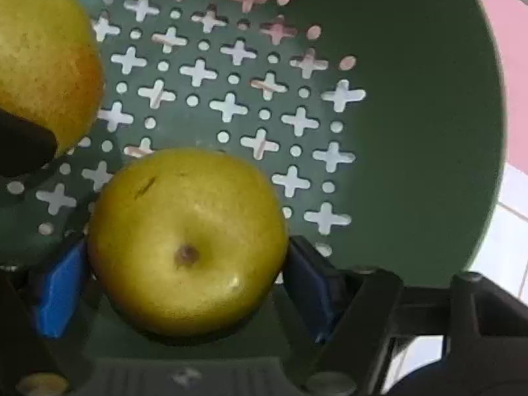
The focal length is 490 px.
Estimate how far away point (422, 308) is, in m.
0.082
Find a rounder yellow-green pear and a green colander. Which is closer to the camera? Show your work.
Rounder yellow-green pear: at (189, 226), depth ≈ 11.8 cm
Green colander: at (280, 14), depth ≈ 20.1 cm
Compare the depths: 11.8 < 20.1
Answer: rounder yellow-green pear
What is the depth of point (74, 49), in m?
0.150
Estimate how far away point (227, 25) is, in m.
0.207
